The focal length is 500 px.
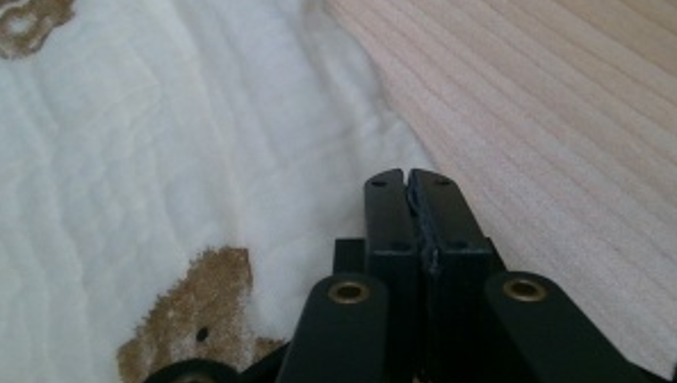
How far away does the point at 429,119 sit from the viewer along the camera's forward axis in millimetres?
124

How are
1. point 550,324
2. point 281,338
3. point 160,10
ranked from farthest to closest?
point 160,10
point 281,338
point 550,324

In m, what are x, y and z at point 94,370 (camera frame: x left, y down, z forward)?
(0.053, 0.039, 0.111)

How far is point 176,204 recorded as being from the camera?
0.403ft

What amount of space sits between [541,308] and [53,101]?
5.24 inches

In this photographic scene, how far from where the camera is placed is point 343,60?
13.3cm

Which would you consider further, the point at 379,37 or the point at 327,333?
the point at 379,37

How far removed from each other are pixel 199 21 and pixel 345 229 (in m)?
0.08

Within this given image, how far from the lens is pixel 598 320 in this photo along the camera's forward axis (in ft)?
0.34

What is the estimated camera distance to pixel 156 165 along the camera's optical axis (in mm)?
127

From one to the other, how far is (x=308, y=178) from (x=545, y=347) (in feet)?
0.24

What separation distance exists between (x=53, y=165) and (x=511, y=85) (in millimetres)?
120

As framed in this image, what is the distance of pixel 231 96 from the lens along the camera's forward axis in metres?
0.13

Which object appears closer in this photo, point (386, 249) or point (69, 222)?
point (386, 249)

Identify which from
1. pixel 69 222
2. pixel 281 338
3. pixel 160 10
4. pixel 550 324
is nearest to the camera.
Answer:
pixel 550 324

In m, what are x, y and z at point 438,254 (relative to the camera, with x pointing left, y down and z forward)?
(-0.015, 0.009, 0.073)

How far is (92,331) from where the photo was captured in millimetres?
114

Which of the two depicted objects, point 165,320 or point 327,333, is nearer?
point 327,333

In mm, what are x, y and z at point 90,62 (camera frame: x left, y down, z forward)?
(69, -36, 141)

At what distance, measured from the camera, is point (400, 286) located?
75 millimetres

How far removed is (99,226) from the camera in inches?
4.84

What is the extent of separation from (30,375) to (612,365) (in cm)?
11.5

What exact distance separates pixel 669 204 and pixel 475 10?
7.0 centimetres
